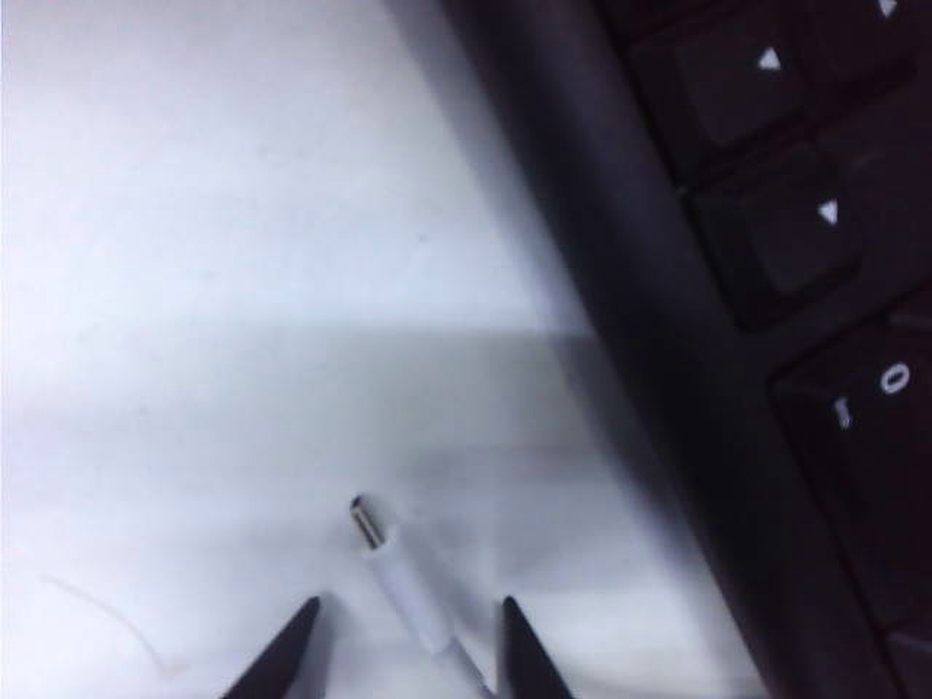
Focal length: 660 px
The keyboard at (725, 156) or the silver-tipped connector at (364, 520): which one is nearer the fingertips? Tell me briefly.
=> The nearer one: the silver-tipped connector.
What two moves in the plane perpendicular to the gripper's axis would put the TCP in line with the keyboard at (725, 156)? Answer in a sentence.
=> You'd move 40 mm right and 59 mm up.
